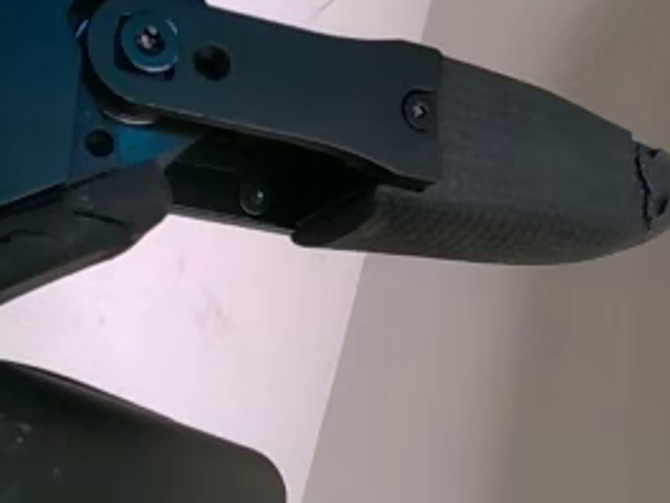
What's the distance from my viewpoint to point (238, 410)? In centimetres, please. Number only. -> 58.5
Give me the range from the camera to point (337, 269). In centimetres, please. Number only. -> 74.5
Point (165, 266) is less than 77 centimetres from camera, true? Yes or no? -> yes
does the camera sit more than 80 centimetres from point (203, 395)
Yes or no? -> no
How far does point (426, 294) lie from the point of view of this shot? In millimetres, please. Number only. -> 1061
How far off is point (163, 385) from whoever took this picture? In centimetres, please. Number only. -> 48.4
